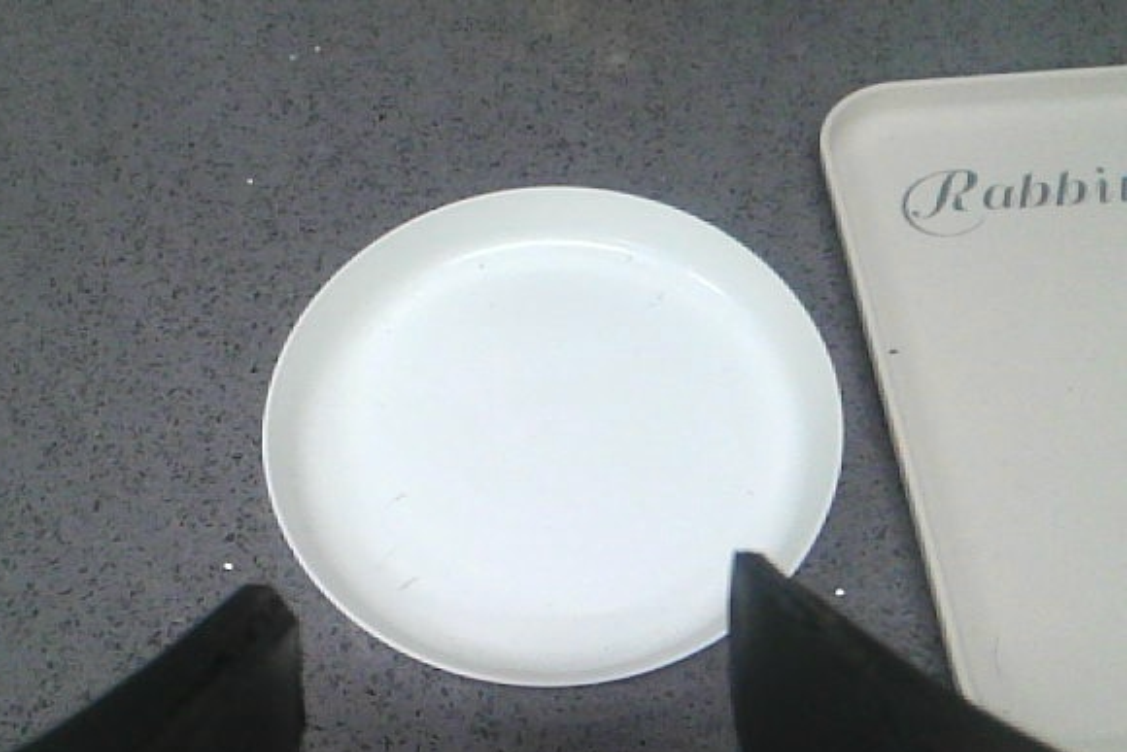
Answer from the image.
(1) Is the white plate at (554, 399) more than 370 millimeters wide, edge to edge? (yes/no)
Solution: no
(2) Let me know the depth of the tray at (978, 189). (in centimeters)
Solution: 36.2 centimeters
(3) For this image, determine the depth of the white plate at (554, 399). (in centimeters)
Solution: 32.9 centimeters
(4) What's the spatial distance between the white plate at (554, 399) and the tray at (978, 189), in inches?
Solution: 7.2 inches
